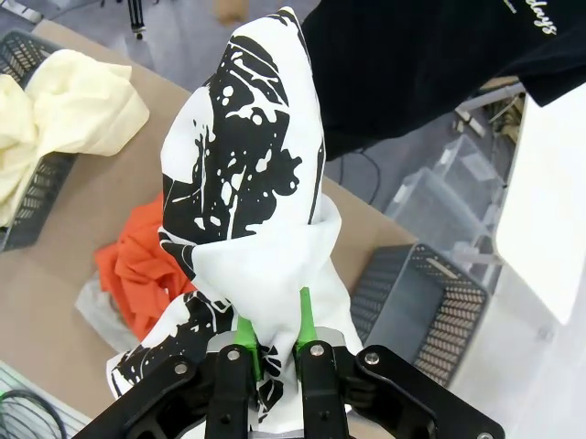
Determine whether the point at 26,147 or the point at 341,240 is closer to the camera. the point at 26,147
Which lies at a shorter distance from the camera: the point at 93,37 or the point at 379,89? the point at 379,89
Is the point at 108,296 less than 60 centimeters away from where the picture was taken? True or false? true
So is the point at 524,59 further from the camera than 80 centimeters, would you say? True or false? false
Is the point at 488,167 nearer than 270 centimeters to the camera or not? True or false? true
